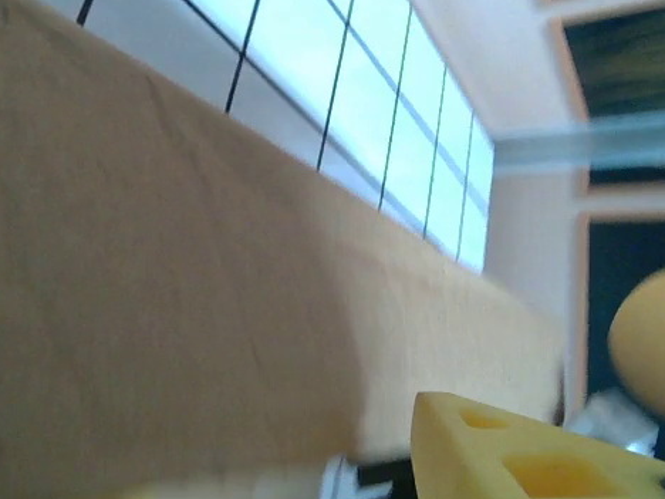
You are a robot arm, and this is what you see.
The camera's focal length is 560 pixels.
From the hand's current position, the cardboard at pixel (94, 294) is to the left.
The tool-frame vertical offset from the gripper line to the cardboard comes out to 3.4 centimeters up.
